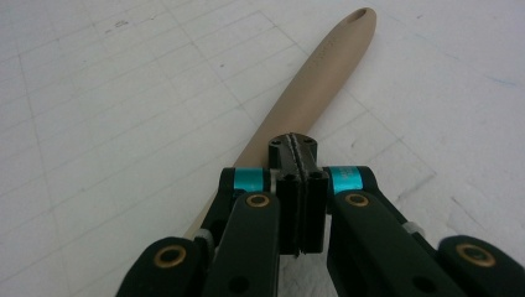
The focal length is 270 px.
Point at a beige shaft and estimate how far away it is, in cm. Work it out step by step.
Position in the image: (325, 71)
Endpoints: (292, 80), (326, 104)
Size in pixels = √((326 - 292)² + (104 - 80)²) = 42 px
Actual size ≈ 1.8 cm
Depth = focal length × actual size / size in pixels = 270 × 1.8 / 42 = 11.6 cm
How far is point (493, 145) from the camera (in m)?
0.11
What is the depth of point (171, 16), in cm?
17.5
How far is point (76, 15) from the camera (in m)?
0.18
